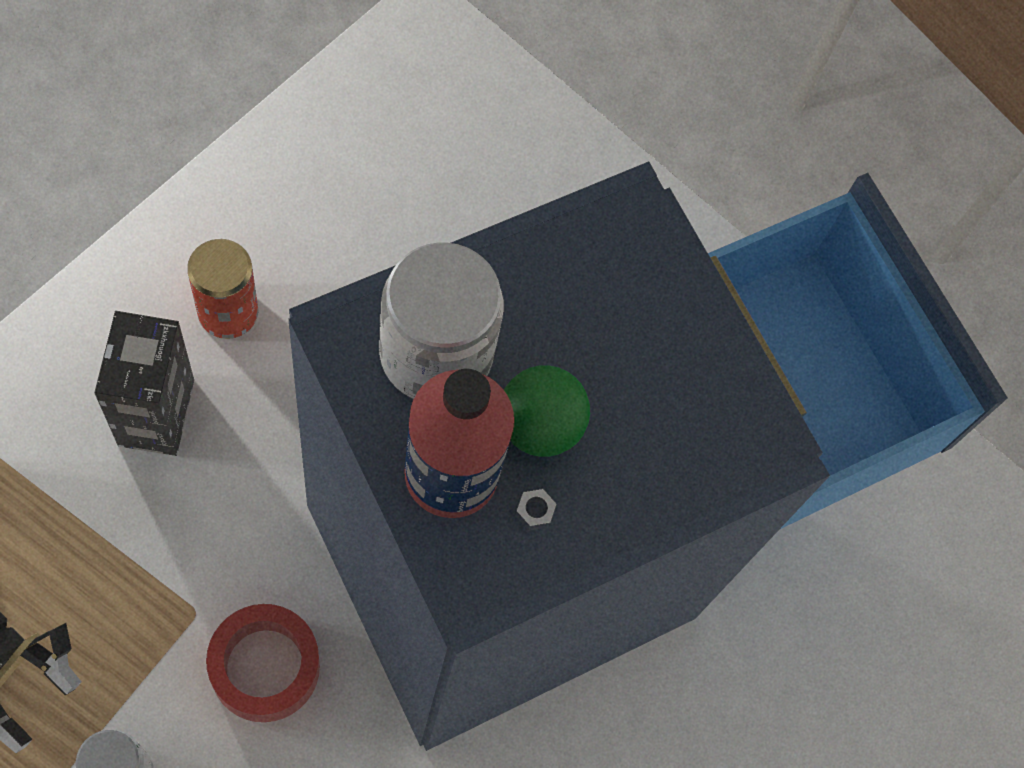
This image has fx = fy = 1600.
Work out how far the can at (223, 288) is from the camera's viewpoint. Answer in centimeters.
Approx. 163 centimeters
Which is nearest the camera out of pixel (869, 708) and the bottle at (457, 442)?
The bottle at (457, 442)
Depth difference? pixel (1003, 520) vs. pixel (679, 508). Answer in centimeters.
Approx. 57 centimeters
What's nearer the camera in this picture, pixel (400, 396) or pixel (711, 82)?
Pixel (400, 396)
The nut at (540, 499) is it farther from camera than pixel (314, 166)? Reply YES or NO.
NO
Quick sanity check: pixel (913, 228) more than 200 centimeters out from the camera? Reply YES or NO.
YES
